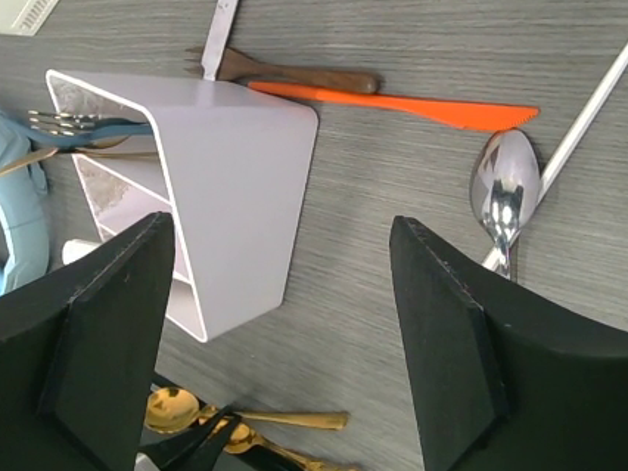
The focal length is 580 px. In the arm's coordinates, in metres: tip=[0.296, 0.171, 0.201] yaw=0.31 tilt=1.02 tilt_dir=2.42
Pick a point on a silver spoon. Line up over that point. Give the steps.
Silver spoon: at (504, 179)
Going straight down, the gripper lands at: (514, 177)
Offset right in the picture ≈ -0.005 m
Offset up in the picture ≈ -0.002 m
Picture right, in the arm's axes = (cos(yaw), sin(yaw)) = (cos(0.31), sin(0.31)) = (0.952, 0.305)
Picture up, in the arm's axes = (-sin(yaw), cos(yaw)) = (-0.305, 0.952)
Move = offset right × picture right + offset up × picture up = -0.005 × (0.952, 0.305) + (-0.002) × (-0.305, 0.952) = (-0.004, -0.003) m
Goal = tip + move = (0.296, 0.171) + (-0.004, -0.003) = (0.292, 0.168) m
Distance to move = √((-0.004)² + (-0.003)²) = 0.005 m
Lined up before the move (within 0.02 m)? 0.005 < 0.02, so yes
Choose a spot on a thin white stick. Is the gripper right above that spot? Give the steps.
Thin white stick: at (609, 80)
Going straight down, the gripper lands at: (514, 177)
Offset right in the picture ≈ 0.041 m
Offset up in the picture ≈ 0.047 m
Picture right, in the arm's axes = (cos(yaw), sin(yaw)) = (cos(0.31), sin(0.31)) = (0.952, 0.305)
Picture up, in the arm's axes = (-sin(yaw), cos(yaw)) = (-0.305, 0.952)
Move = offset right × picture right + offset up × picture up = 0.041 × (0.952, 0.305) + 0.047 × (-0.305, 0.952) = (0.025, 0.057) m
Goal = tip + move = (0.296, 0.171) + (0.025, 0.057) = (0.321, 0.228) m
Distance to move = √(0.025² + 0.057²) = 0.062 m
Lined up (within 0.02 m)? 0.062 ≥ 0.02, so no
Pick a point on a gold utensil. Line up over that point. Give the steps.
Gold utensil: at (174, 408)
Going straight down, the gripper lands at: (514, 177)
Offset right in the picture ≈ -0.261 m
Offset up in the picture ≈ -0.202 m
Picture right, in the arm's axes = (cos(yaw), sin(yaw)) = (cos(0.31), sin(0.31)) = (0.952, 0.305)
Picture up, in the arm's axes = (-sin(yaw), cos(yaw)) = (-0.305, 0.952)
Move = offset right × picture right + offset up × picture up = -0.261 × (0.952, 0.305) + (-0.202) × (-0.305, 0.952) = (-0.187, -0.272) m
Goal = tip + move = (0.296, 0.171) + (-0.187, -0.272) = (0.109, -0.101) m
Distance to move = √((-0.187)² + (-0.272)²) = 0.330 m
Lined up before the move (within 0.02 m)? 0.330 ≥ 0.02, so no
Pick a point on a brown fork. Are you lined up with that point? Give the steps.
Brown fork: at (236, 65)
Going straight down, the gripper lands at: (514, 177)
Offset right in the picture ≈ -0.191 m
Offset up in the picture ≈ 0.066 m
Picture right, in the arm's axes = (cos(yaw), sin(yaw)) = (cos(0.31), sin(0.31)) = (0.952, 0.305)
Picture up, in the arm's axes = (-sin(yaw), cos(yaw)) = (-0.305, 0.952)
Move = offset right × picture right + offset up × picture up = -0.191 × (0.952, 0.305) + 0.066 × (-0.305, 0.952) = (-0.202, 0.005) m
Goal = tip + move = (0.296, 0.171) + (-0.202, 0.005) = (0.094, 0.176) m
Distance to move = √((-0.202)² + 0.005²) = 0.202 m
Lined up (within 0.02 m)? 0.202 ≥ 0.02, so no
